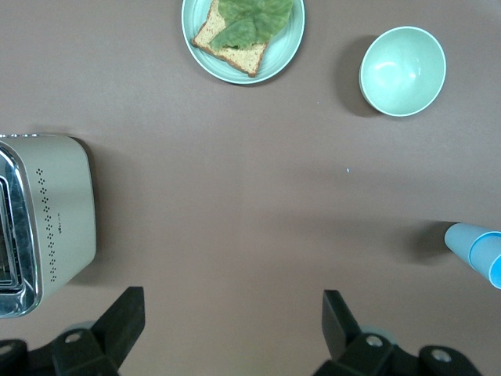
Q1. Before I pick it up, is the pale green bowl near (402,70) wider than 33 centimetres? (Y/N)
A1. N

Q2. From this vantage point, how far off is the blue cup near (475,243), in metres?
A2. 0.497 metres

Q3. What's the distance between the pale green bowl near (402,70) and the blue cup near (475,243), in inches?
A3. 12.3 inches

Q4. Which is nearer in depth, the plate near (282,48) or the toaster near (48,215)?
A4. the toaster

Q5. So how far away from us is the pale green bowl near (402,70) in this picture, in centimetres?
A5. 51.2 centimetres

